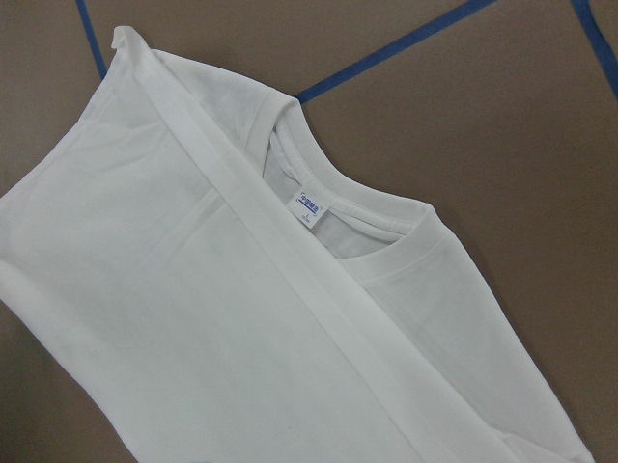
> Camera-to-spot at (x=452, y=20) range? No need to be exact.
33 cm.
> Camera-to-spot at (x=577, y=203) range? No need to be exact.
31 cm.
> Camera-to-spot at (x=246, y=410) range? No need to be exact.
38 cm.
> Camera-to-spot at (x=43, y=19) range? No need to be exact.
48 cm.
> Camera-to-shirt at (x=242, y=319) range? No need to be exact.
39 cm.
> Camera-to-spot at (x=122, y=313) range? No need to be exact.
43 cm.
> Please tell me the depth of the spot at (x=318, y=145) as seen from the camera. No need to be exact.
37 cm.
